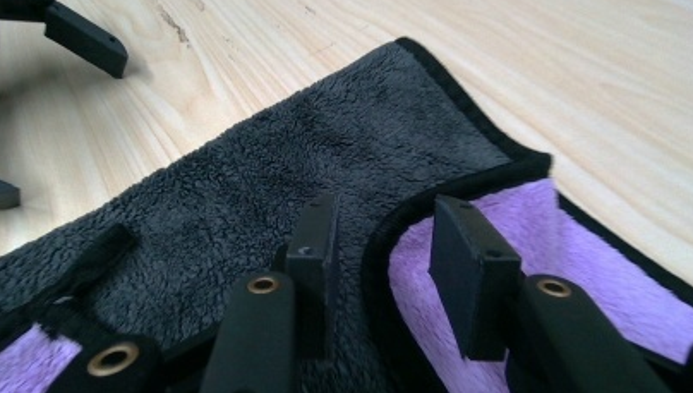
### Checking: how far is the point at (451,162) from my camera right now? Measure in cm. Answer in JSON.
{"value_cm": 15.7}

### the point at (357,62) vs the point at (458,244), which is further away
Answer in JSON.
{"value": "point at (357,62)"}

### What's the distance to the point at (386,184) from the camera position? Measure in cm. Answer in JSON.
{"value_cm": 15.2}

### Say whether the point at (491,237) sits closer to the lens than the point at (40,211) does. Answer in JSON.
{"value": true}

